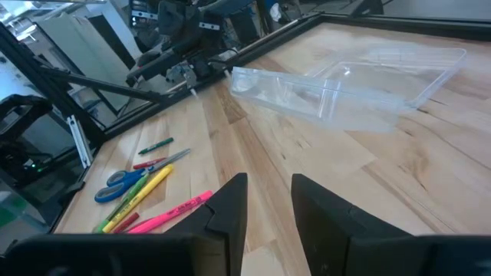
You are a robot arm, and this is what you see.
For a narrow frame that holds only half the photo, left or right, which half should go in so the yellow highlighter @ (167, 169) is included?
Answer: Left
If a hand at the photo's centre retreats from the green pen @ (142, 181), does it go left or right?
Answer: Right
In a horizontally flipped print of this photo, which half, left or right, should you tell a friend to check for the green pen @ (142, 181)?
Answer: Right
